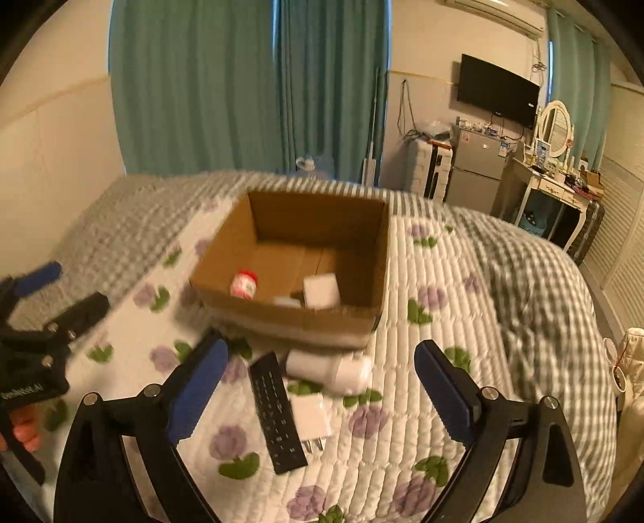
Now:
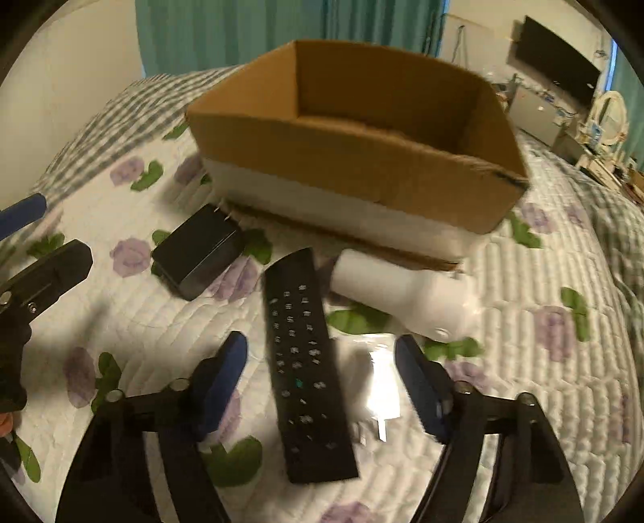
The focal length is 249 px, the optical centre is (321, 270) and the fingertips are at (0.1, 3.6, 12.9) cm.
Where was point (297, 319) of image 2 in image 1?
[269, 390]
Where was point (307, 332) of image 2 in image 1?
[275, 397]
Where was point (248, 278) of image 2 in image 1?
[240, 369]
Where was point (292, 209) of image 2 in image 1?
[259, 330]
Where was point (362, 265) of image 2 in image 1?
[301, 359]
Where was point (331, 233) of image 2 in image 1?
[284, 339]
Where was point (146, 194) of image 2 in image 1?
[163, 314]
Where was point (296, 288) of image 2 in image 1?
[267, 374]
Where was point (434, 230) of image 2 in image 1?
[336, 338]
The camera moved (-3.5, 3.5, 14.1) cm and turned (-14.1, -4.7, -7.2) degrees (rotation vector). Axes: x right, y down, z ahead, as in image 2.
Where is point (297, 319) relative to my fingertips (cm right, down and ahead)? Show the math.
In image 1: (269, 390)
Lens distortion: too large to triangulate
Depth by eye ≈ 14.7 cm
Right of the camera = (x - centre x) × depth / focal length = (297 - 321) × 14.7 / 249 = -1.4 cm
Down from the camera = (y - centre y) × depth / focal length = (319 - 270) × 14.7 / 249 = 2.9 cm
From the fingertips = (right, down, depth) - fingertips = (-1.4, 2.9, 14.7) - (0.1, 3.6, 12.9) = (-1.5, -0.7, 1.8) cm
Between the fingers? no
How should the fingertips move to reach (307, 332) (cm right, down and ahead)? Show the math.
In image 1: (275, 397)
Lens distortion: too large to triangulate
Depth by eye ≈ 14.1 cm
Right of the camera = (x - centre x) × depth / focal length = (307 - 321) × 14.1 / 249 = -0.8 cm
Down from the camera = (y - centre y) × depth / focal length = (332 - 270) × 14.1 / 249 = 3.5 cm
From the fingertips = (right, down, depth) - fingertips = (-0.8, 3.5, 14.1) - (0.1, 3.6, 12.9) = (-0.9, -0.1, 1.2) cm
Between the fingers? maybe
